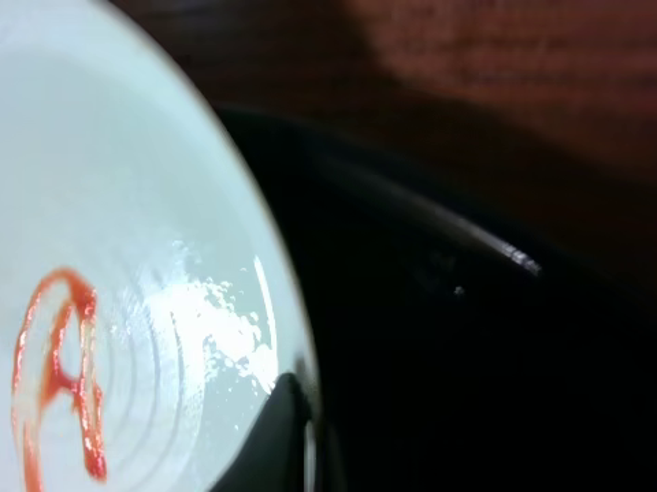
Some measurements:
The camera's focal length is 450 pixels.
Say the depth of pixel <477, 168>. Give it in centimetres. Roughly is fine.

About 9 cm.

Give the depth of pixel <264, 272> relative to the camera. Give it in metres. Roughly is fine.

Pixel <264, 272> sits about 0.10 m away.

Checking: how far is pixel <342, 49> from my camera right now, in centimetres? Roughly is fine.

It's roughly 10 cm from the lens.

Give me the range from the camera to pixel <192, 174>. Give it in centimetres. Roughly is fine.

10 cm, roughly.

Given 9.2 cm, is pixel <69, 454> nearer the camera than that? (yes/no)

No.

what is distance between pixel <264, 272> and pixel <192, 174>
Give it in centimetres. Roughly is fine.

3 cm

